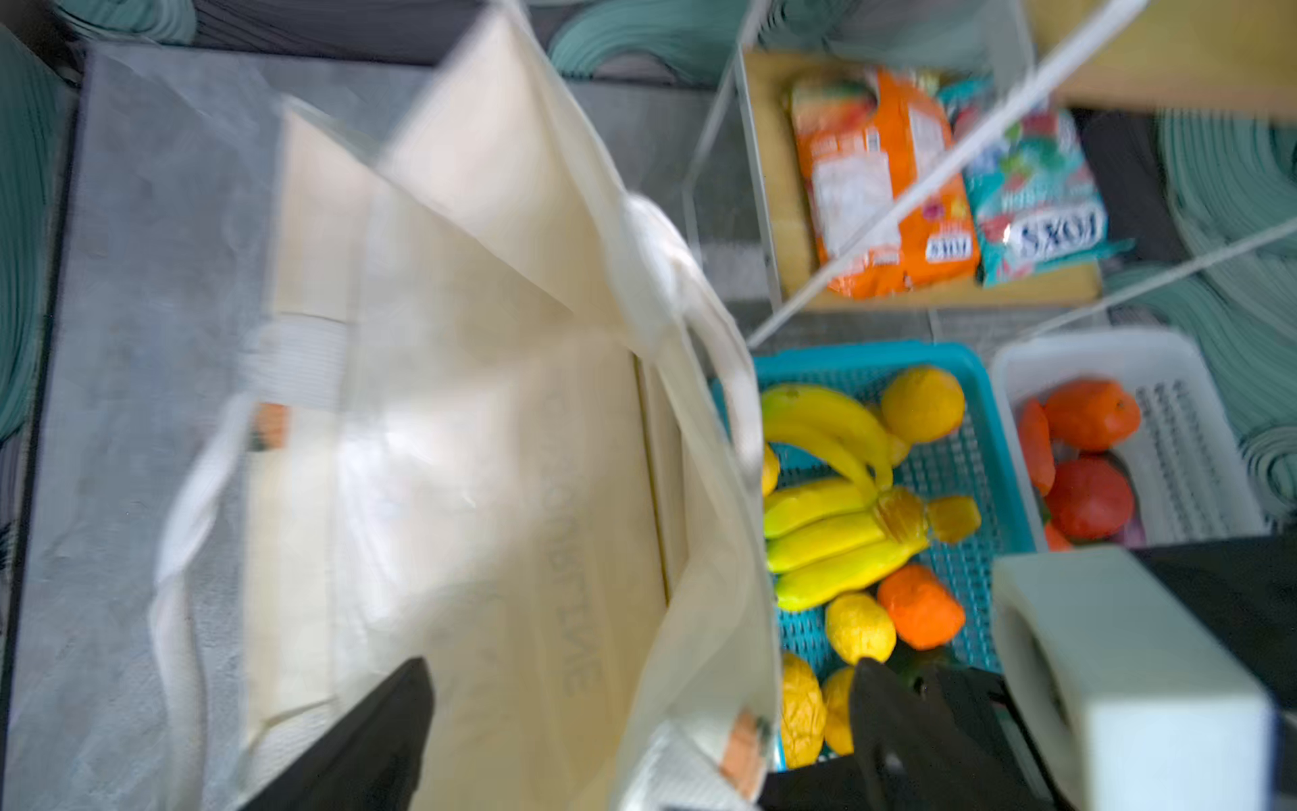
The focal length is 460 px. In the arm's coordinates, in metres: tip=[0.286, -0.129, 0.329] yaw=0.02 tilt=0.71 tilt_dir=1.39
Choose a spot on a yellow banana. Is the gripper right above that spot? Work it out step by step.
Yellow banana: pixel (808, 403)
Spot straight below the gripper: (572, 562)
Offset right in the image ~ 0.190 m
Offset up in the image ~ 0.122 m
Image right, in the arm's axes = (cos(yaw), sin(yaw)) = (cos(0.02), sin(0.02)) = (1.000, 0.020)
Image up, in the arm's axes = (-sin(yaw), cos(yaw)) = (-0.020, 1.000)
Move = offset right * image right + offset up * image up = 0.190 * (1.000, 0.020) + 0.122 * (-0.020, 1.000) = (0.188, 0.126) m
Target = tip + move = (0.286, -0.129) + (0.188, 0.126) = (0.474, -0.003) m
Distance to move = sqrt(0.188**2 + 0.126**2) = 0.226 m
Lined up (within 0.02 m)? 0.226 >= 0.02, so no
